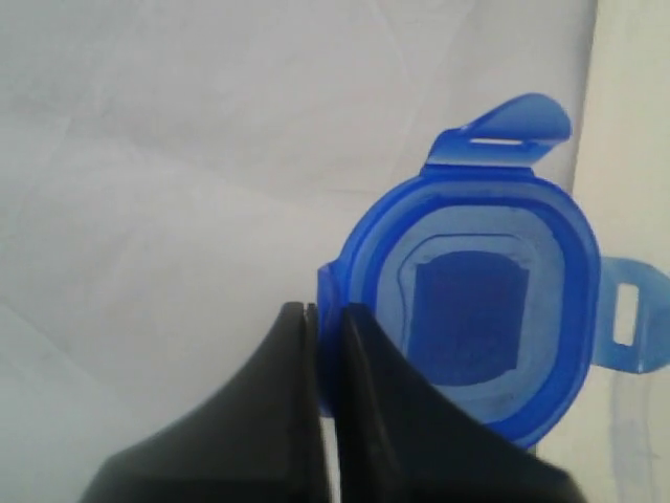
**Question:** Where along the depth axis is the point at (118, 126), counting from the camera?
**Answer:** 0.429 metres.

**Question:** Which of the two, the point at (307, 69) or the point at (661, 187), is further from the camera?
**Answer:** The point at (307, 69).

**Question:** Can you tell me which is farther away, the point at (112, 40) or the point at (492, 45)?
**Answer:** The point at (492, 45).

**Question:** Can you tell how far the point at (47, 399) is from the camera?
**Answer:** 0.390 metres.

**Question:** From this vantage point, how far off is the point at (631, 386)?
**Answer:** 0.372 metres.

